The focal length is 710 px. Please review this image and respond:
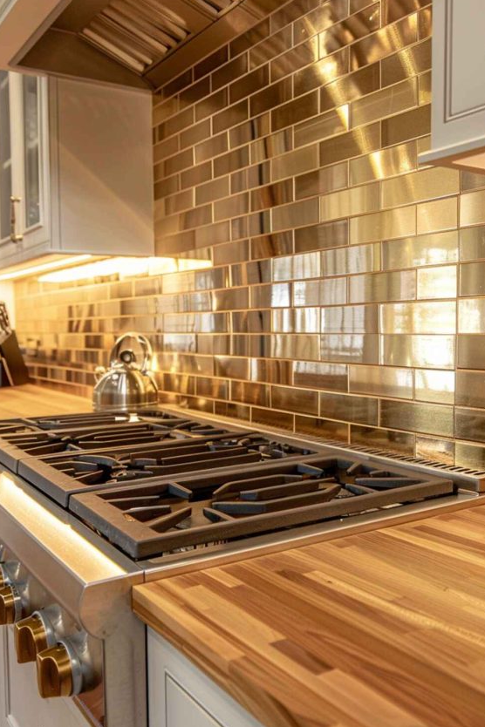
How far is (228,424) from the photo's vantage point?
1.68 metres

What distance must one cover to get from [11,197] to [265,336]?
3.99 feet

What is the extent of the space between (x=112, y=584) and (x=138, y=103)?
176cm

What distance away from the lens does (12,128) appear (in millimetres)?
2400

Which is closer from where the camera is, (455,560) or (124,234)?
(455,560)

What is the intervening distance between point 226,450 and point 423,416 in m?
0.37

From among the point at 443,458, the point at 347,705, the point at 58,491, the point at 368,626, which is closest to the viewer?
the point at 347,705

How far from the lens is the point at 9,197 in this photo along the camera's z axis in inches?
100

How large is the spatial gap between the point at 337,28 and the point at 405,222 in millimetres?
448

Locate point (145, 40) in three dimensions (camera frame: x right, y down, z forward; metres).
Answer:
(-0.26, -0.85, 1.89)

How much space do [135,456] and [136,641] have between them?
0.58 metres

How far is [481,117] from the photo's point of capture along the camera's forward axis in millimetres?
656

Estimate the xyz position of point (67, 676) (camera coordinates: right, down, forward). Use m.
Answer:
(-0.20, 0.35, 0.80)

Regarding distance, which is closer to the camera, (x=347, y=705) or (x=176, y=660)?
(x=347, y=705)

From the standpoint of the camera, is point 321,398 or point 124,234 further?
point 124,234

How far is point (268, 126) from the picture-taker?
1.65m

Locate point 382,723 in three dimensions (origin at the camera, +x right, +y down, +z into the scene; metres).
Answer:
(0.09, 0.24, 0.48)

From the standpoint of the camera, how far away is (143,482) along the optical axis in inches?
42.3

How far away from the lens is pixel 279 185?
1620 mm

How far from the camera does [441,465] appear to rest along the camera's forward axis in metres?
1.16

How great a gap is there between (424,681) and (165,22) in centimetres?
168

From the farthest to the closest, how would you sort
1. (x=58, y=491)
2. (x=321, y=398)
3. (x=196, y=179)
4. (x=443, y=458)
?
(x=196, y=179) → (x=321, y=398) → (x=443, y=458) → (x=58, y=491)

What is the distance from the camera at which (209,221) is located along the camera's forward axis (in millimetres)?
1906
